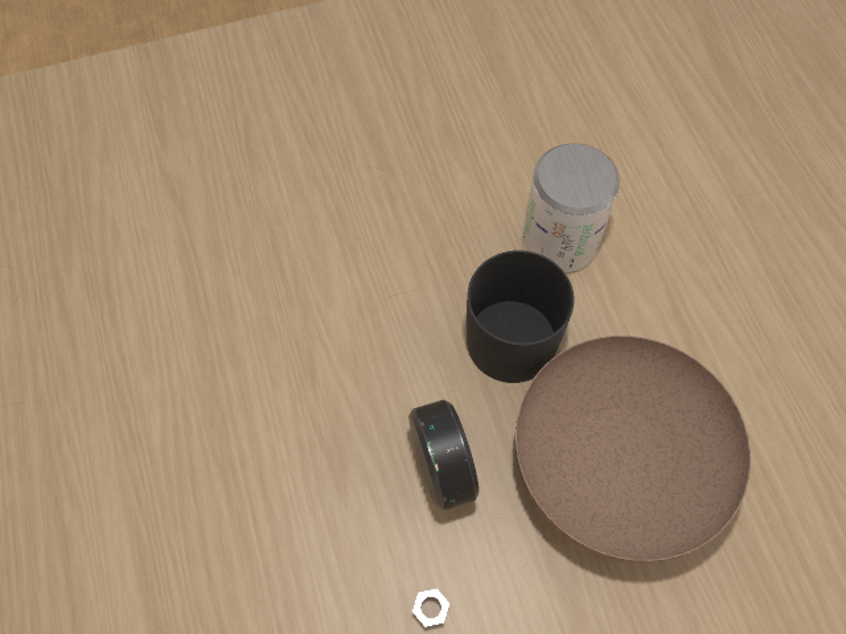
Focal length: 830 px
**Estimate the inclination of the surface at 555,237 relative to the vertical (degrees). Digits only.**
0

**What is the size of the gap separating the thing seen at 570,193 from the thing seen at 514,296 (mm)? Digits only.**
37

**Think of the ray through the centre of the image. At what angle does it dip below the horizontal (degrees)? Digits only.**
64

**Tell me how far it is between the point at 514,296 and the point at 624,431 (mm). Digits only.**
156

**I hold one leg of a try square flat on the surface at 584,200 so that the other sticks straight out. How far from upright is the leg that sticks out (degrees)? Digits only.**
1

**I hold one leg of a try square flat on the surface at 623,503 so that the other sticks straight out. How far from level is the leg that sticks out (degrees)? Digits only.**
90

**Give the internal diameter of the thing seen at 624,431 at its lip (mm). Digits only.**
183

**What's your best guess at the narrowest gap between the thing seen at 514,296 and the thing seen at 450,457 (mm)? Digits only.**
55

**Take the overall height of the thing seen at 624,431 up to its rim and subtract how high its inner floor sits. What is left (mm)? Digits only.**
57

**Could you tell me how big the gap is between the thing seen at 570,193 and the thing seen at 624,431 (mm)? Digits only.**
93

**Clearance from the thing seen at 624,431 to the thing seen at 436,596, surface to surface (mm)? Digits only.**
100

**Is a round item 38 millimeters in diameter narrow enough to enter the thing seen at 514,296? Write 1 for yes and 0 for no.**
1

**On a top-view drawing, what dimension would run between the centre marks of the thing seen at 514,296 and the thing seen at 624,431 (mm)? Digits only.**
143

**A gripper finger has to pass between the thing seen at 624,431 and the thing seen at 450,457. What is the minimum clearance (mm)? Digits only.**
35

